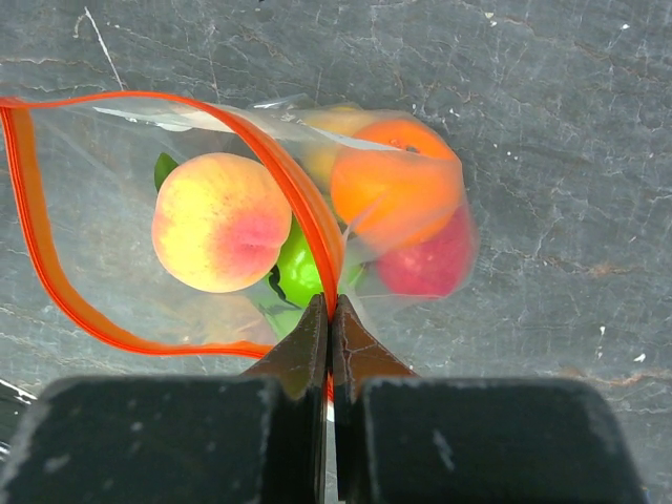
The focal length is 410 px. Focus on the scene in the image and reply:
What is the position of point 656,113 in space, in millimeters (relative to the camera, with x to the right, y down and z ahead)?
(268, -116, 339)

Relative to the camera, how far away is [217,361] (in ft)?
1.228

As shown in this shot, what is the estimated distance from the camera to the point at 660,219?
354 mm

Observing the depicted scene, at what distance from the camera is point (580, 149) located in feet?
1.128

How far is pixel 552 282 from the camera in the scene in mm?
364

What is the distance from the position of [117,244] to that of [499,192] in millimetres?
334

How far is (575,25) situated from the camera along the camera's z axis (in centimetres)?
32.7

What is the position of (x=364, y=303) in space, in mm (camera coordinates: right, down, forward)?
(26, 45, 362)

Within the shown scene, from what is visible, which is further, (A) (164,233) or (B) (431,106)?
(B) (431,106)

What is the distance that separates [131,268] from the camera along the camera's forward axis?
360mm

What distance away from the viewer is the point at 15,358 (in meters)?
0.376

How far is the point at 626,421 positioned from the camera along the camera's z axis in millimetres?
388

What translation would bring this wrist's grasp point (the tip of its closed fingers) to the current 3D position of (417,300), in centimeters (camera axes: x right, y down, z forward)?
(7.4, 2.5, 21.6)

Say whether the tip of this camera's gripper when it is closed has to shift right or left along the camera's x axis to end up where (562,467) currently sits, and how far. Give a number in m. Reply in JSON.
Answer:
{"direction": "right", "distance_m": 0.019}

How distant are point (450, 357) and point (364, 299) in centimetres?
9.9

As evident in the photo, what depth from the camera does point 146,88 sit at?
334mm

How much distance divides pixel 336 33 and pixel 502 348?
1.012 ft

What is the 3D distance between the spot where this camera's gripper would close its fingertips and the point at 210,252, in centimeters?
9.9

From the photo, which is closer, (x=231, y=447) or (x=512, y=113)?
(x=231, y=447)

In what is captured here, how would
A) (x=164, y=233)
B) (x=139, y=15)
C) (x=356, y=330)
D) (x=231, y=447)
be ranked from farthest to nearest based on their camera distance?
(x=139, y=15) → (x=164, y=233) → (x=356, y=330) → (x=231, y=447)

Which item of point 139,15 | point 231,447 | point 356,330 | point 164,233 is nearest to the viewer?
point 231,447

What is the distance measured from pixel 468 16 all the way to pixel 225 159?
0.237 metres

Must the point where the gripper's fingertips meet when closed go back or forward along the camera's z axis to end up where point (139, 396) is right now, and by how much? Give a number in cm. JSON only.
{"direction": "back", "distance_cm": 11.6}

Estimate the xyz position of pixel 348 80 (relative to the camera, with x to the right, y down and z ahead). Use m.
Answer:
(0.010, -0.141, 0.334)

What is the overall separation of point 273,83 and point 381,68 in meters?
0.089

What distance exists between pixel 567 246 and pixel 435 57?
198 mm

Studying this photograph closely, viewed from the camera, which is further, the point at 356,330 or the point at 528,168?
the point at 528,168
